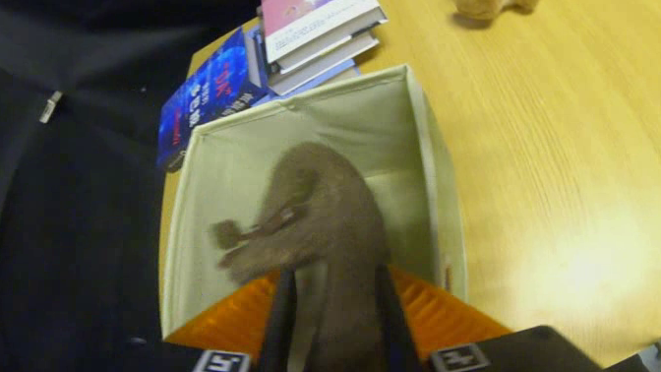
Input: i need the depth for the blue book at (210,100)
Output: 19.4 in
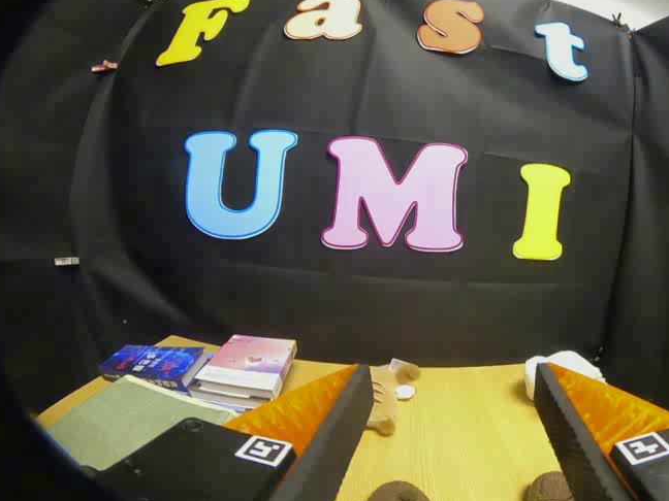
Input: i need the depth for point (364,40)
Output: 30.7 in
